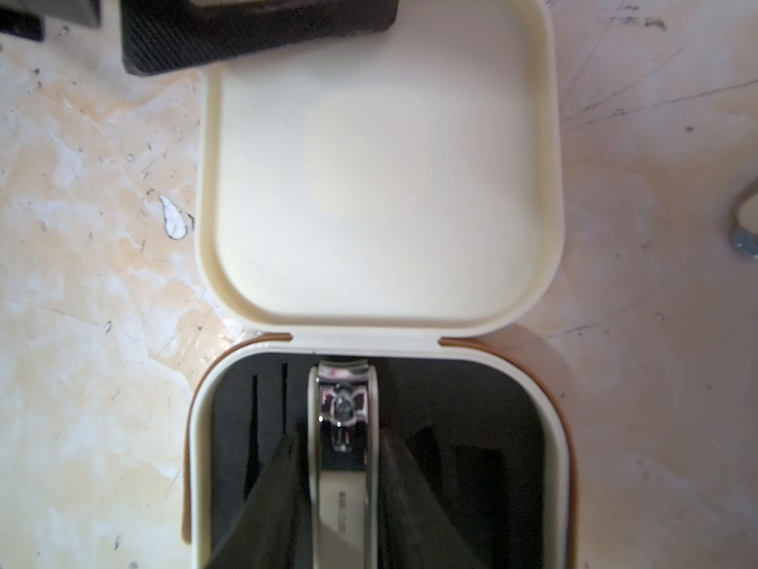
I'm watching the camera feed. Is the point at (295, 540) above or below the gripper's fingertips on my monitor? Below.
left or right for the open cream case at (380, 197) Right.
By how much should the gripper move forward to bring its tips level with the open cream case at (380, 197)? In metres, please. 0.041 m.
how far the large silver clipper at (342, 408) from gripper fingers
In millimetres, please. 17 mm.
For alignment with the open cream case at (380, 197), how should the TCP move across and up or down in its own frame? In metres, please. 0.015 m right / 0.064 m up.
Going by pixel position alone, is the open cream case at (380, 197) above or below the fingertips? Above.
